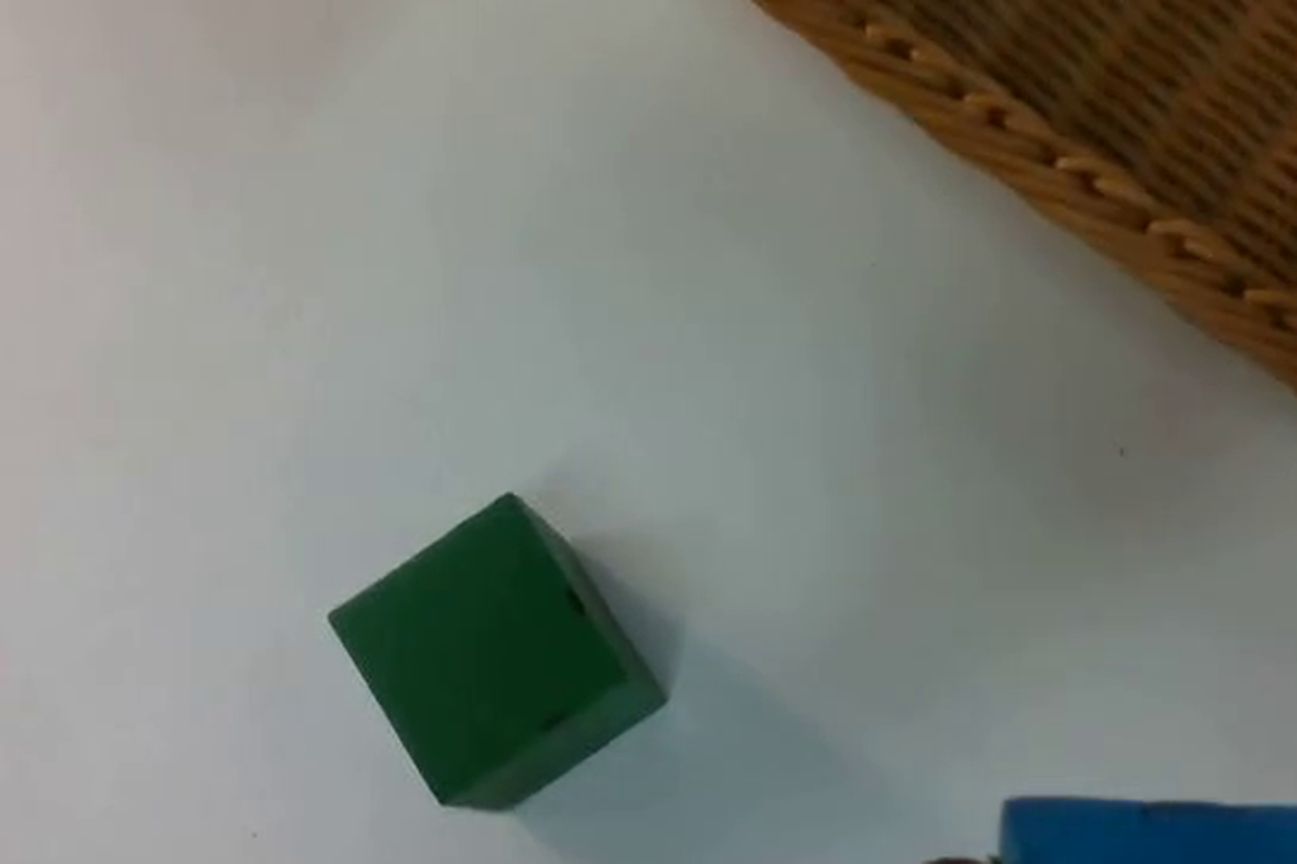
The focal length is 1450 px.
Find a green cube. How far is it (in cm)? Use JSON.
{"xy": [493, 658], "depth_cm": 30.8}
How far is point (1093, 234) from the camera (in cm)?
29.7
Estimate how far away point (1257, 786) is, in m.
0.330
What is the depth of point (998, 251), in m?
0.362
